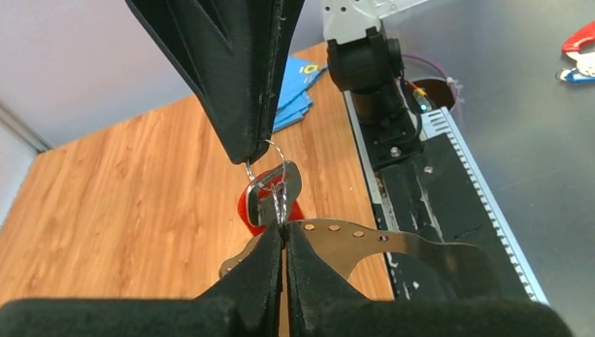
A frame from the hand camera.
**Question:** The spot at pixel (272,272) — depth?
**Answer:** Approximately 3.8 inches

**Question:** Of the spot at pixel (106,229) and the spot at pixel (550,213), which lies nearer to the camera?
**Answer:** The spot at pixel (550,213)

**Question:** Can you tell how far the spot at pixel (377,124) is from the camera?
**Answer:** Approximately 23.0 inches

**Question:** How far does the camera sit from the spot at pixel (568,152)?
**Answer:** Approximately 18.4 inches

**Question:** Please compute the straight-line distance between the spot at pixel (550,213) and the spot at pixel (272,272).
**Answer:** Approximately 16.8 inches

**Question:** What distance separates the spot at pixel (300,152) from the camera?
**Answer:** Approximately 24.6 inches

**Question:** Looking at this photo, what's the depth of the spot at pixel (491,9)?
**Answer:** Approximately 26.8 inches

